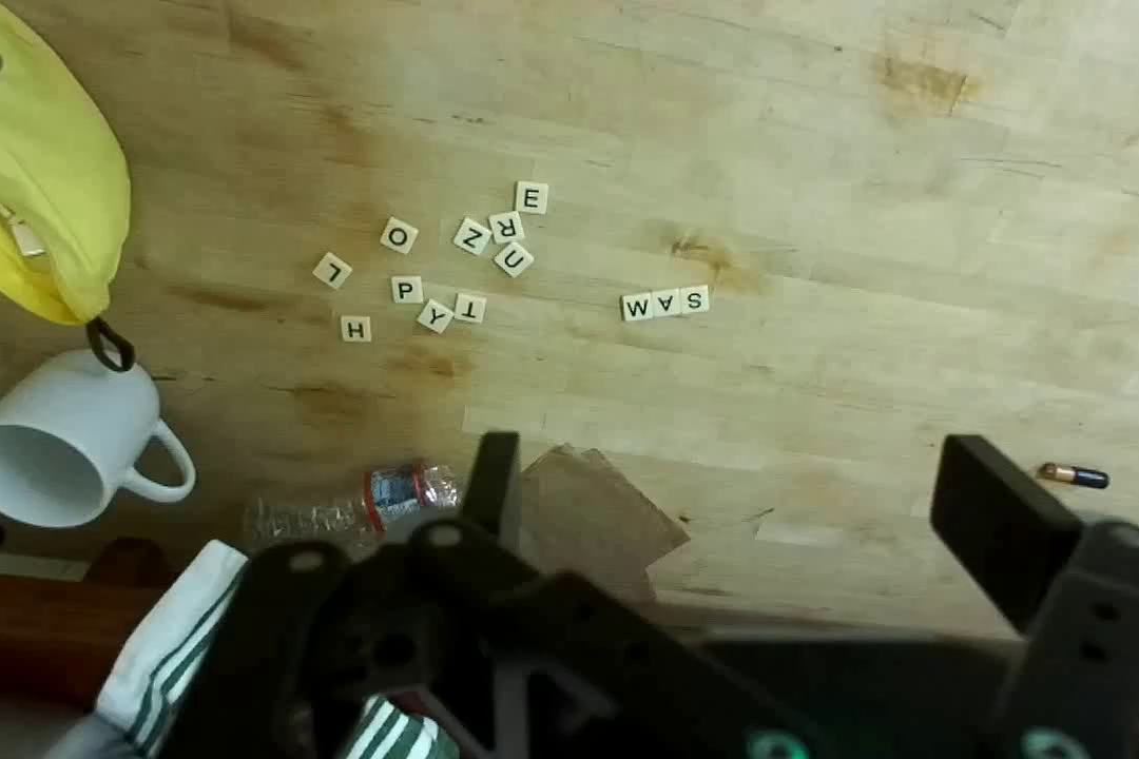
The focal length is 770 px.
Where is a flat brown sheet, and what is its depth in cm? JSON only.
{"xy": [594, 526], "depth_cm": 62.5}
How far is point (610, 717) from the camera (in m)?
0.08
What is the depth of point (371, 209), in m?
0.48
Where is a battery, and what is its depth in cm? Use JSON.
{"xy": [1074, 477], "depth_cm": 60.7}
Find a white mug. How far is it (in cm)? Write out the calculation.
Location: (73, 432)
Endpoints: (30, 374), (98, 516)
Span in pixels = sqrt((98 - 30)**2 + (516 - 374)**2) = 157 px
Real span ~ 9.5 cm
Distance from the camera = focal length * real span / span in pixels = 770 * 9.5 / 157 = 46.6 cm
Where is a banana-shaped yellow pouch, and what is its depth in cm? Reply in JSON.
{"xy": [55, 179], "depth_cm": 41.2}
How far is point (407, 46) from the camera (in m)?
0.43
